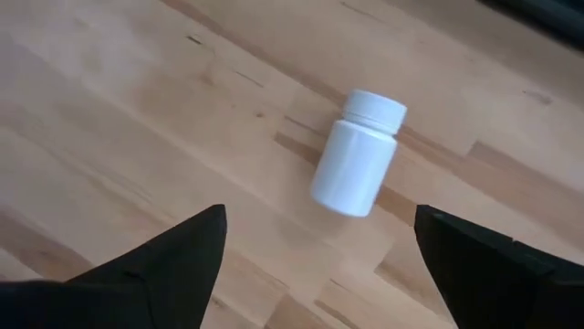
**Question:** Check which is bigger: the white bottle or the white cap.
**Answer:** It'd be the white bottle.

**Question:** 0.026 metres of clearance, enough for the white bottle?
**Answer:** no

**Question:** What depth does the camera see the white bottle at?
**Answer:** The camera is 0.164 metres from the white bottle.

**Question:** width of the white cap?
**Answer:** Approximately 0.018 metres.

